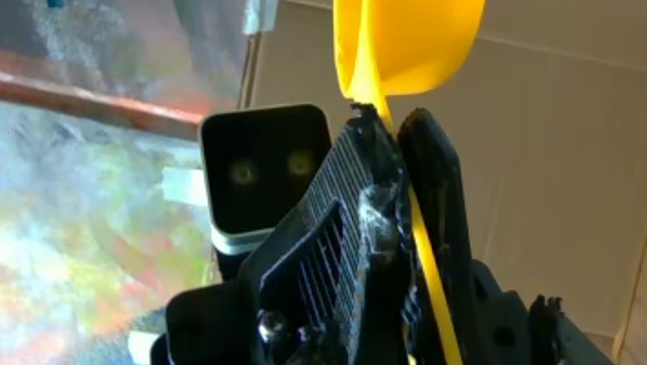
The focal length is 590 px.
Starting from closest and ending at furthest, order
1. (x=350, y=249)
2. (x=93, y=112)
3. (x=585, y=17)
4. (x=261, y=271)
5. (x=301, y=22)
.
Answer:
(x=350, y=249), (x=261, y=271), (x=585, y=17), (x=301, y=22), (x=93, y=112)

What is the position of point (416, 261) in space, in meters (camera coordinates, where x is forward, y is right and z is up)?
(0.096, 0.015, -0.013)

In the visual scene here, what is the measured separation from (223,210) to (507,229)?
26.46 inches

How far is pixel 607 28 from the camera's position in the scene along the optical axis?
0.742 meters

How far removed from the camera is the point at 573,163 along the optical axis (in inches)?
30.31

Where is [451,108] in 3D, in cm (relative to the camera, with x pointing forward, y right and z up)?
(79.4, 17.6, 10.1)

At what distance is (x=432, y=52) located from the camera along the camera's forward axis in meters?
0.113

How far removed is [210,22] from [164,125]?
0.520 feet

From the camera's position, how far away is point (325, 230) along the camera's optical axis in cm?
12.4

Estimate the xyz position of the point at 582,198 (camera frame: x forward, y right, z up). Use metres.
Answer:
(0.772, 0.356, -0.022)

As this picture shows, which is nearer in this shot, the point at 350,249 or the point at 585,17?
the point at 350,249

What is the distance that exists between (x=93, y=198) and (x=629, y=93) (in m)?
0.771

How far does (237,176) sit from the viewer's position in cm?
19.5

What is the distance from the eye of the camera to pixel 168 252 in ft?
2.968

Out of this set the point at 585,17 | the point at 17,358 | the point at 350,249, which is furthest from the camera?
the point at 17,358

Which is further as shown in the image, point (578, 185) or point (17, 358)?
point (17, 358)

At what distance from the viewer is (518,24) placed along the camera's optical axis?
76.5 centimetres

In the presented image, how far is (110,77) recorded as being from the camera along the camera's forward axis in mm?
887

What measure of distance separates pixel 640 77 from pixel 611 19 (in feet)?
0.292

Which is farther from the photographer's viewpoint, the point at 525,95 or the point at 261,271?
the point at 525,95

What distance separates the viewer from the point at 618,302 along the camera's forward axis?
0.775 metres

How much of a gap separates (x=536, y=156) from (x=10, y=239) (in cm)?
76.8
